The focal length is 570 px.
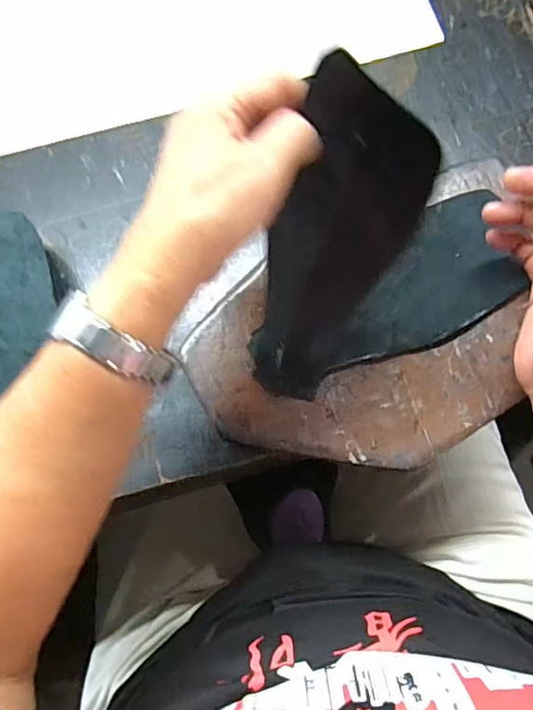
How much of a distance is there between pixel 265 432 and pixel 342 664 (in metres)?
0.147

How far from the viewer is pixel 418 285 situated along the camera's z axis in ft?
1.239

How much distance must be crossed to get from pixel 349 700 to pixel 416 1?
512mm

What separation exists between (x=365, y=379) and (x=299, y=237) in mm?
103

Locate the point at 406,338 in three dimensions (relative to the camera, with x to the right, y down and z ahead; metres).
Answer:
(0.094, -0.011, 0.370)

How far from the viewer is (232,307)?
0.393m

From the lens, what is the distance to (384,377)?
14.51 inches

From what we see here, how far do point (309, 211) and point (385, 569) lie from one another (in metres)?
0.257

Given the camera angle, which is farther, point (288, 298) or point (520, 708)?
point (288, 298)

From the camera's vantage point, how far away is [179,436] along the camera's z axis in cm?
39.0

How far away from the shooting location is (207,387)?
14.88 inches

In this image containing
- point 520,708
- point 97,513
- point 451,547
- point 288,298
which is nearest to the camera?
point 520,708

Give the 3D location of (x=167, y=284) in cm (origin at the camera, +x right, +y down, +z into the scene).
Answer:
(-4.3, -3.1, 26.2)

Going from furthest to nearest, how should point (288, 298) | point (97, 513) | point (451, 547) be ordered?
point (451, 547) → point (288, 298) → point (97, 513)

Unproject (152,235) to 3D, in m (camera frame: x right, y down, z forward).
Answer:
(-0.048, -0.051, 0.257)

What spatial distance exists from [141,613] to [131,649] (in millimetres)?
31

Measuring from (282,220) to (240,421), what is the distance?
12.8cm

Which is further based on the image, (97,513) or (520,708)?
(97,513)

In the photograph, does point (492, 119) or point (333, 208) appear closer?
point (333, 208)

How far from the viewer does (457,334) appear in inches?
14.55

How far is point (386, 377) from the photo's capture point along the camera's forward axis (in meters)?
0.369

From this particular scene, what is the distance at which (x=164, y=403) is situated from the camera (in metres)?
0.395

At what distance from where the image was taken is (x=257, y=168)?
0.261 m
